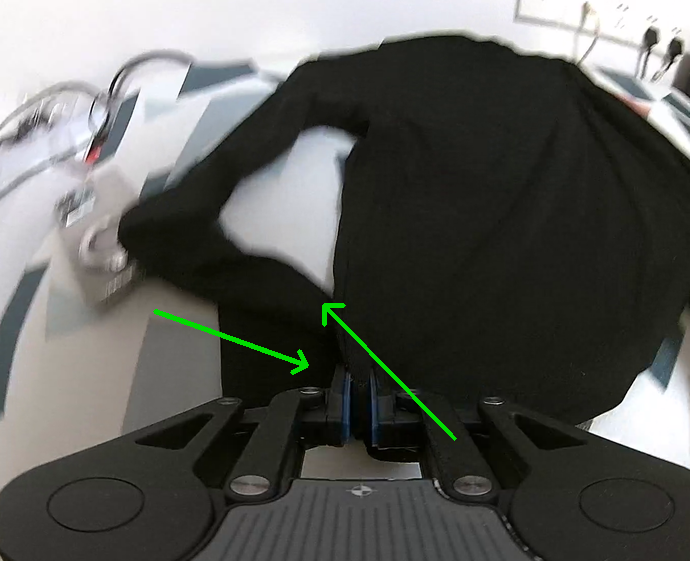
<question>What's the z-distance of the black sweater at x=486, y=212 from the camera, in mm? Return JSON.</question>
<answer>{"estimate_mm": 231}</answer>
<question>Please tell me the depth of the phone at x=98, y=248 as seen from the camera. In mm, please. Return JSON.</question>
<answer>{"estimate_mm": 239}</answer>
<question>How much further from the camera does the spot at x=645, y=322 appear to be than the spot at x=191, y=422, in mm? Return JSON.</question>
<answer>{"estimate_mm": 96}</answer>
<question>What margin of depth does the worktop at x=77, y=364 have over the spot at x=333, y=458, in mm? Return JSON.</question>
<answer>{"estimate_mm": 38}</answer>
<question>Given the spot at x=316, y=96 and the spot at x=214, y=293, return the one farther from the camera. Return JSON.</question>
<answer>{"estimate": "spot at x=316, y=96"}</answer>
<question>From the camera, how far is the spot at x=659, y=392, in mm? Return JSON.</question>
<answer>{"estimate_mm": 157}</answer>
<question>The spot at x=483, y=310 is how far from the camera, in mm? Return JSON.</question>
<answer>{"estimate_mm": 190}</answer>
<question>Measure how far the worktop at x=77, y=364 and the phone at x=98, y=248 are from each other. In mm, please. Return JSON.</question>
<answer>{"estimate_mm": 90}</answer>
